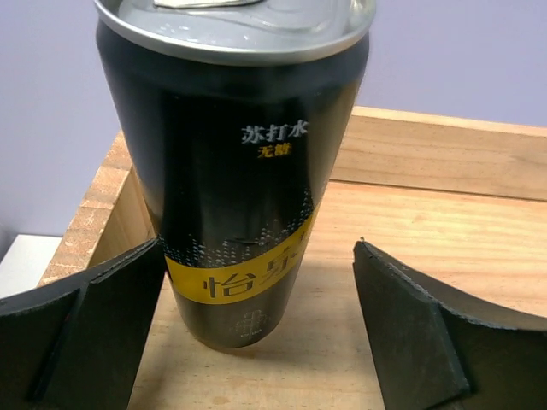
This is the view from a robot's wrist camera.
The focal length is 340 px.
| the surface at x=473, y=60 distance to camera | 39.1 cm |
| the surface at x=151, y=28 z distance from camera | 6.2 cm |
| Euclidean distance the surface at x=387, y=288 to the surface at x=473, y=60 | 40.2 cm |
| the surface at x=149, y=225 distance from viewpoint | 19.2 cm |
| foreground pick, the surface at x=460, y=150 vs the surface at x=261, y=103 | the surface at x=261, y=103 |
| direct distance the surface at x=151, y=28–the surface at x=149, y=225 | 14.5 cm |
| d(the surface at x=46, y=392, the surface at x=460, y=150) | 24.5 cm |
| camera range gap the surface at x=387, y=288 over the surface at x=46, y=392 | 3.4 cm |
